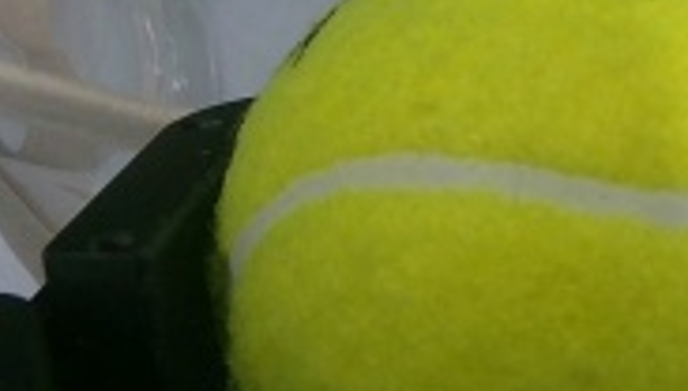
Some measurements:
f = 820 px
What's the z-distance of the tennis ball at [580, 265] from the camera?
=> Looks like 5.8 centimeters.
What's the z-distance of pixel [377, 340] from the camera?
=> Looks like 6.3 centimeters.
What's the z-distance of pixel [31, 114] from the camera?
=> Looks like 12.1 centimeters.
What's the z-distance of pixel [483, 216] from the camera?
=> Looks like 6.0 centimeters.
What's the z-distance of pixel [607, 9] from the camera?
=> Looks like 6.4 centimeters.
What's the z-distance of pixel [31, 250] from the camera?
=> Looks like 16.6 centimeters.
